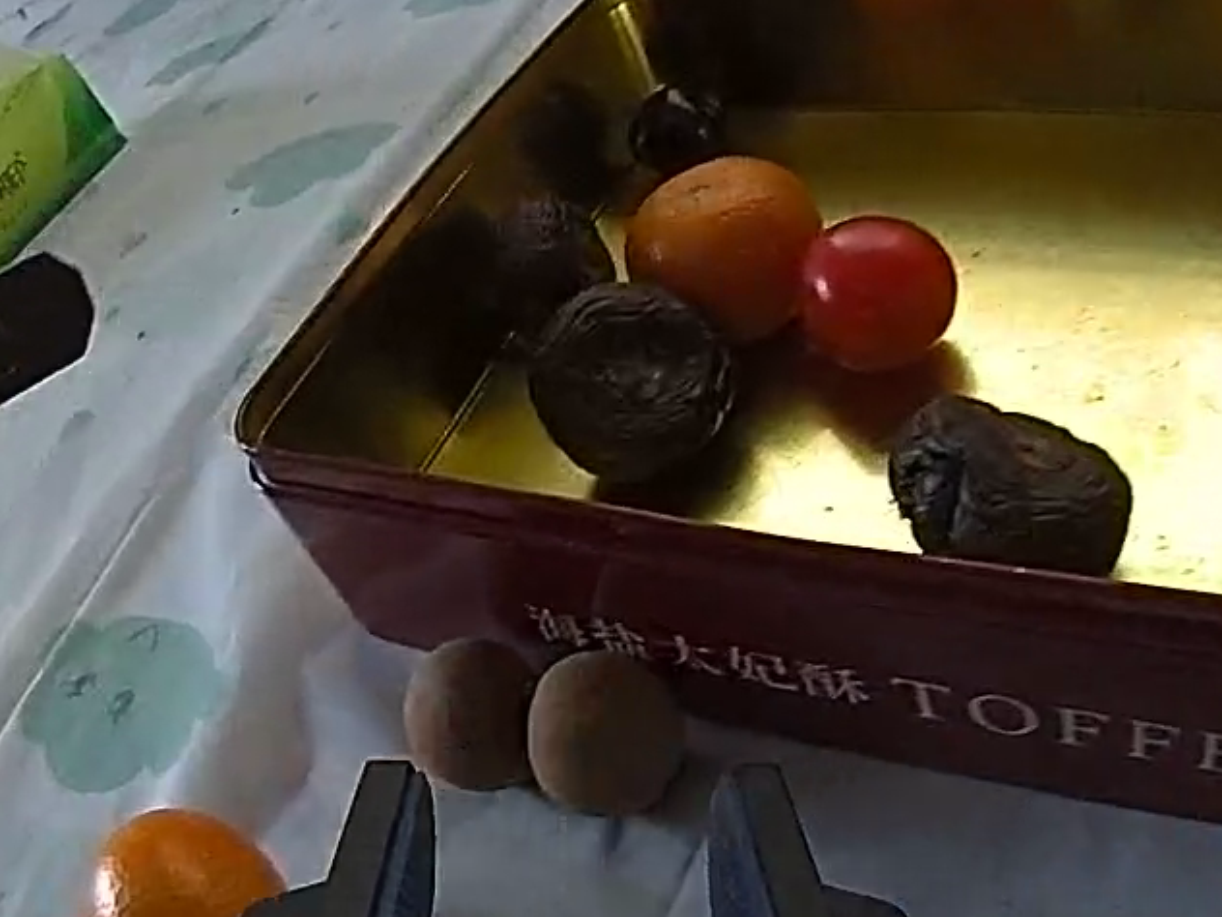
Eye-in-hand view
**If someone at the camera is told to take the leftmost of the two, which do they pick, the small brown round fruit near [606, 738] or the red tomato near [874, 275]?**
the small brown round fruit

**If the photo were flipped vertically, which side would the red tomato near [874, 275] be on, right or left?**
right

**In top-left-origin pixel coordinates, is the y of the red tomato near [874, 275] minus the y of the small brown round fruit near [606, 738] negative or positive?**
negative

